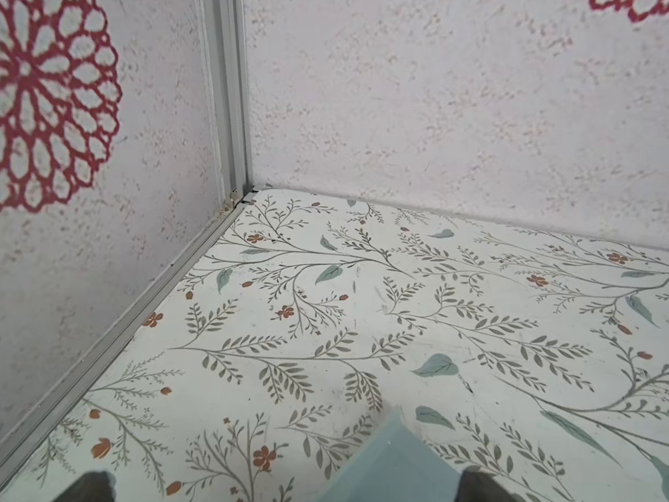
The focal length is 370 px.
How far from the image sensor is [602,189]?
1.418ft

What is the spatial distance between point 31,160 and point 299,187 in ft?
1.059

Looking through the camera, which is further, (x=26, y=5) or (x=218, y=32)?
(x=218, y=32)

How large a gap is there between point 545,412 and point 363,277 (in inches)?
6.30

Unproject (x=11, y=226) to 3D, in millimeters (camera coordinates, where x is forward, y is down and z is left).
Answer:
(228, -16, 219)

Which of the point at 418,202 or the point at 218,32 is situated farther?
the point at 418,202

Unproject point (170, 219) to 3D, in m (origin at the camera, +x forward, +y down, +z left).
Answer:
(0.395, -0.032, 0.183)

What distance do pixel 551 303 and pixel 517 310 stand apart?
32 millimetres

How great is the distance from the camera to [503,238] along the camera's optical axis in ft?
1.319

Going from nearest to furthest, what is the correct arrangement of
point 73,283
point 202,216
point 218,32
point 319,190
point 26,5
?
point 26,5 → point 73,283 → point 218,32 → point 202,216 → point 319,190

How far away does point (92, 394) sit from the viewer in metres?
0.225

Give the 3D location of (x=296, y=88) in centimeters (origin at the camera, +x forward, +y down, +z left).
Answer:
(45.1, -17.8, 4.8)

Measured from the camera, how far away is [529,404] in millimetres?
249

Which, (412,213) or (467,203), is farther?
(467,203)

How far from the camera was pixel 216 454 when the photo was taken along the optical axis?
20.2 centimetres

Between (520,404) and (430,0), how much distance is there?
341 millimetres

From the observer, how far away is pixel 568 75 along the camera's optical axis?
0.391 meters

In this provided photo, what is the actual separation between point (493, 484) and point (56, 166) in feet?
1.029

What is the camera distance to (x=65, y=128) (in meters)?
0.258

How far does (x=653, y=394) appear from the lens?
0.264 meters

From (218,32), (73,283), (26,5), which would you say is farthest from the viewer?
(218,32)

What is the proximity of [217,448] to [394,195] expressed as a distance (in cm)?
35.9

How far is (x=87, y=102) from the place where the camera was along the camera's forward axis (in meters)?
0.275
